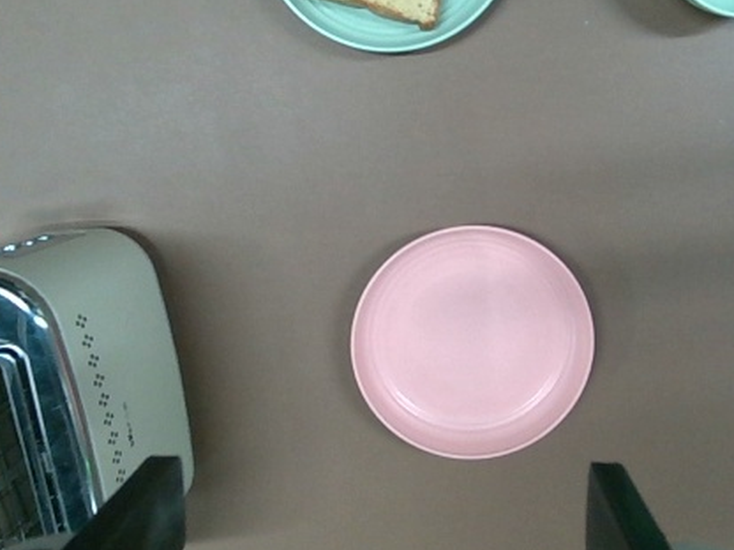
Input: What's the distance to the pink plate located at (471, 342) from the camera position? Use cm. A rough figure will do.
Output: 58
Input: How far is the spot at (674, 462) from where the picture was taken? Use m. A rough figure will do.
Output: 0.59
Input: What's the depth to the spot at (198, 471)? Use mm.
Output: 621
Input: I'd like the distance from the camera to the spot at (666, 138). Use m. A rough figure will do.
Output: 0.53
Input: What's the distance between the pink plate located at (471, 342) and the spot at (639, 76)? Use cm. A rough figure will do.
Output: 26
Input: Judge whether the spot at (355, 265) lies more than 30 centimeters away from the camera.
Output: Yes.
